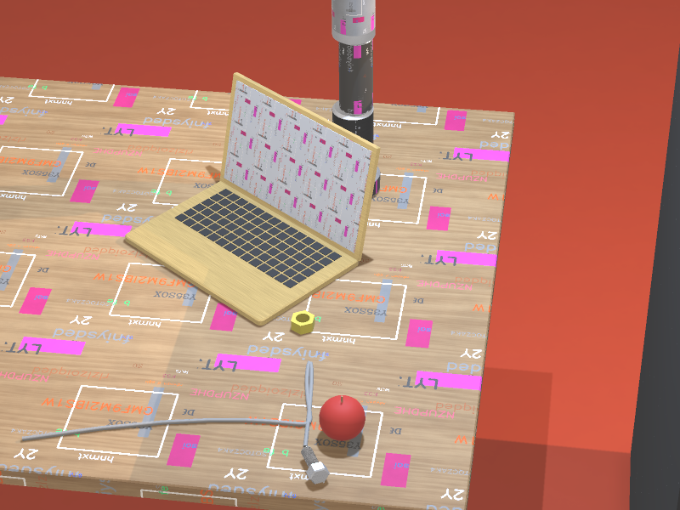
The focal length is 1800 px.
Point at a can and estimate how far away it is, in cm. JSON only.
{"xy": [356, 78], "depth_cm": 278.9}
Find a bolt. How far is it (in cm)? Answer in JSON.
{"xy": [314, 467], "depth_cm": 239.2}
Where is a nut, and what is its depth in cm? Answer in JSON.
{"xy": [303, 322], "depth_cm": 264.7}
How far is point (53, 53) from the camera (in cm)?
483.6
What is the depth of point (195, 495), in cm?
240.7
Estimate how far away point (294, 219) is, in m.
2.850
